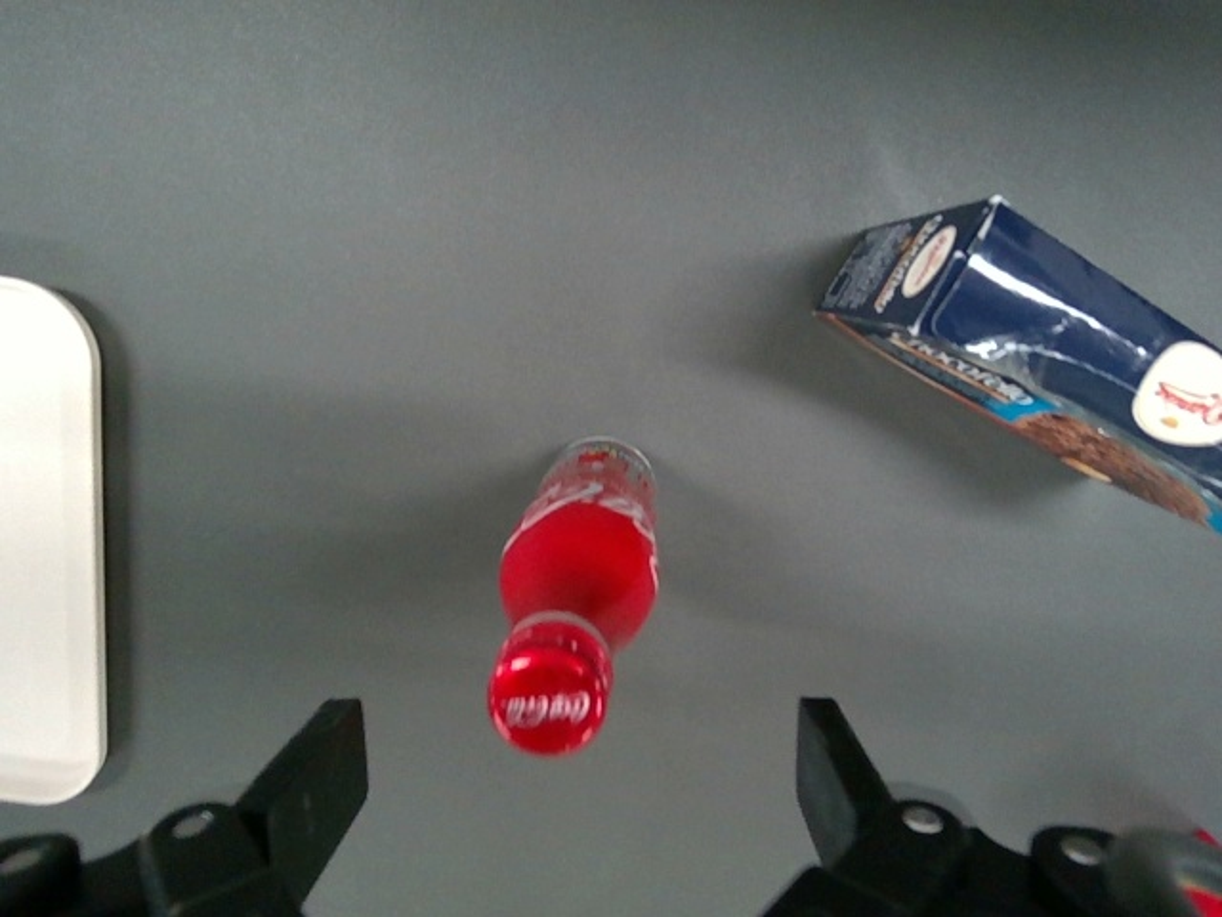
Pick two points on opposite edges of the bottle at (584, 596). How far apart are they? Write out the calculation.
Physical size ≈ 4.8 cm
Opposite edges: (500, 588), (652, 603)
Size in pixels = √((652 − 500)² + (603 − 588)²) = 153 px
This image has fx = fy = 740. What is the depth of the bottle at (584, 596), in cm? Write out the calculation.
Depth = focal length × physical size ÷ size in pixels = 740 × 4.8 ÷ 153 = 23.2 cm
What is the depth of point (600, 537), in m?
0.227
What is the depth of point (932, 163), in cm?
31.3
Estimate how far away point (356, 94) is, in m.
0.311
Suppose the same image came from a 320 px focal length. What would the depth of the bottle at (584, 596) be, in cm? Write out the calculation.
Depth = focal length × physical size ÷ size in pixels = 320 × 4.8 ÷ 153 = 10.0 cm
